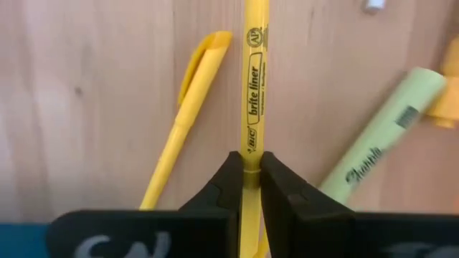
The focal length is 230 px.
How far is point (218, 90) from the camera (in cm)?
15.0
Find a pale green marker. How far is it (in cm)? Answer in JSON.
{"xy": [419, 88], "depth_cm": 12.8}
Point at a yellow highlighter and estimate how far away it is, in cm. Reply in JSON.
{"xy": [208, 56], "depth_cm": 13.8}
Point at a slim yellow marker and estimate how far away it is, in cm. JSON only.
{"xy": [257, 36], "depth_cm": 8.9}
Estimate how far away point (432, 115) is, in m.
0.137
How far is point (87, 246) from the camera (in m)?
0.035
